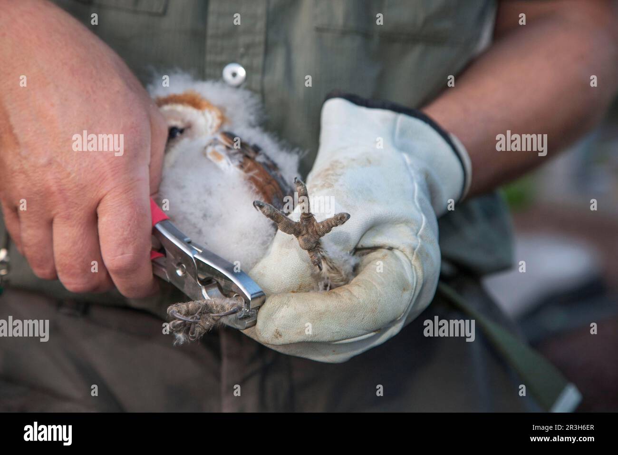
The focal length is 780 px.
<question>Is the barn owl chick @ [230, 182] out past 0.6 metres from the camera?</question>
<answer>no</answer>
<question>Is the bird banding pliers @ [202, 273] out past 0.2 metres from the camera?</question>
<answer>yes</answer>
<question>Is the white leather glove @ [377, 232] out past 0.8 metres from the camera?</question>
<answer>no</answer>
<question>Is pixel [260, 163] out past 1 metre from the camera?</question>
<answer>no</answer>
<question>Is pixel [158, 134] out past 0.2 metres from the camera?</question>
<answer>yes</answer>
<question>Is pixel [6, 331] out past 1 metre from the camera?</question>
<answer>no</answer>
